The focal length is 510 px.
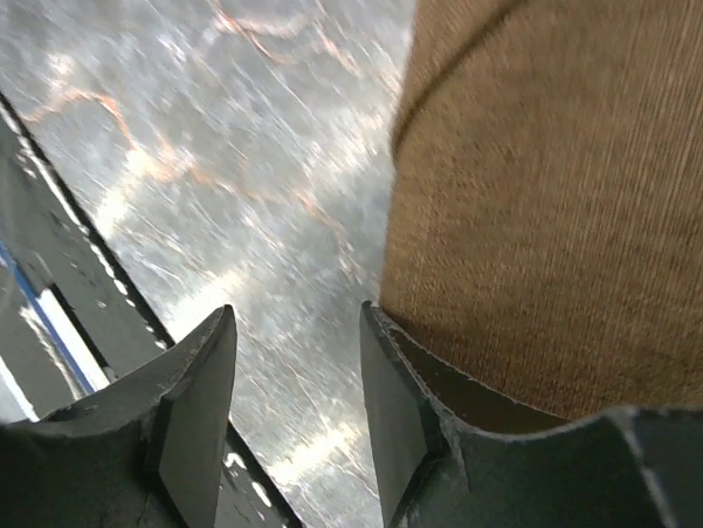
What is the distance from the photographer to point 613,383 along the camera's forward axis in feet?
0.425

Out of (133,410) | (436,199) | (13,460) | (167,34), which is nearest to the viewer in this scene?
(13,460)

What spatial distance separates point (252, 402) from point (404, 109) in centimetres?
12.6

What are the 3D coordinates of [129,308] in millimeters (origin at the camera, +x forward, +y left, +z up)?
(220, 101, -20)

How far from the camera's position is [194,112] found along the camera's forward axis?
0.182 meters

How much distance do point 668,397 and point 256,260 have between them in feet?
0.419

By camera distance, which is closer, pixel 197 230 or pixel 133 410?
pixel 133 410

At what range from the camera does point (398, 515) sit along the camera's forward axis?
89 millimetres

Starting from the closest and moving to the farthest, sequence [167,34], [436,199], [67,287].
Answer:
[436,199], [167,34], [67,287]

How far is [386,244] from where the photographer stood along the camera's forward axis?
15.3 centimetres

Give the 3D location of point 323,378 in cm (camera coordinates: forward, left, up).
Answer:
(18.2, 1.1, -4.1)

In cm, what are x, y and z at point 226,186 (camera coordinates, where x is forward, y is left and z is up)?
(18.2, 4.6, 2.8)

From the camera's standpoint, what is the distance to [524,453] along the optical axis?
0.046 metres

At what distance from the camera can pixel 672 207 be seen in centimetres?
11.7

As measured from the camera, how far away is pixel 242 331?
194 millimetres

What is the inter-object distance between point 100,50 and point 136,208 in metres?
0.065

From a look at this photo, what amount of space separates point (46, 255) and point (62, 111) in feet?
0.238

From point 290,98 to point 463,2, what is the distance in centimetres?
6.1

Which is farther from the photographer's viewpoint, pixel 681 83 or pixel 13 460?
pixel 681 83

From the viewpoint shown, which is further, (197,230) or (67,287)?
(67,287)

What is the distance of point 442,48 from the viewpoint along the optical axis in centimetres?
13.1

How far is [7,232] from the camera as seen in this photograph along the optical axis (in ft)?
0.805
